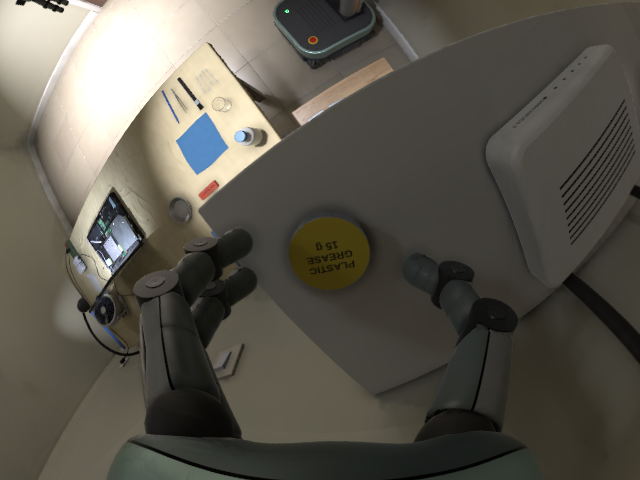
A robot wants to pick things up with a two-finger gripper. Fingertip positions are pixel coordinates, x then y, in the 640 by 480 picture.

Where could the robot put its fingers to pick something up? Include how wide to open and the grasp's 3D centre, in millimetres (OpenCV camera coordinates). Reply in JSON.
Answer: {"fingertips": [[273, 246], [383, 247]], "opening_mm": 67, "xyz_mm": [5, 4, 147]}

